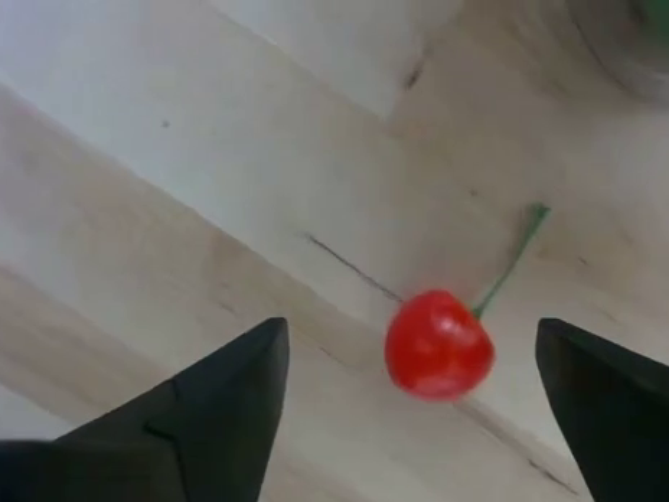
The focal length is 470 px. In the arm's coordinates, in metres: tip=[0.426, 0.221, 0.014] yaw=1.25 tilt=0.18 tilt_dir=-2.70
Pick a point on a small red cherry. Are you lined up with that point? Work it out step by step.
Small red cherry: at (437, 344)
Spot straight below the gripper: (428, 339)
Offset right in the picture ≈ 0.002 m
Offset up in the picture ≈ 0.001 m
Picture right, in the arm's axes = (cos(yaw), sin(yaw)) = (cos(1.25), sin(1.25)) = (0.315, 0.949)
Picture up, in the arm's axes = (-sin(yaw), cos(yaw)) = (-0.949, 0.315)
Move = offset right · picture right + offset up · picture up = 0.002 · (0.315, 0.949) + 0.001 · (-0.949, 0.315) = (0.000, 0.002) m
Target = tip + move = (0.426, 0.221) + (0.000, 0.002) = (0.426, 0.223) m
Distance to move = √(0.000² + 0.002²) = 0.002 m
Lined up (within 0.02 m)? 0.002 < 0.02, so yes
